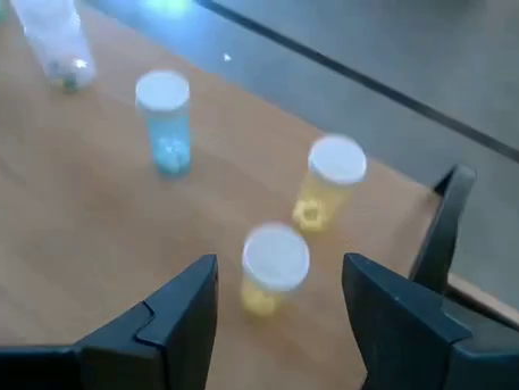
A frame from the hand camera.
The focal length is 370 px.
- The blue bottle: how wide, in cm?
- 2.2 centimetres
- Distance of the blue bottle from the lens?
A. 34.5 centimetres
B. 18.4 centimetres
- B. 18.4 centimetres
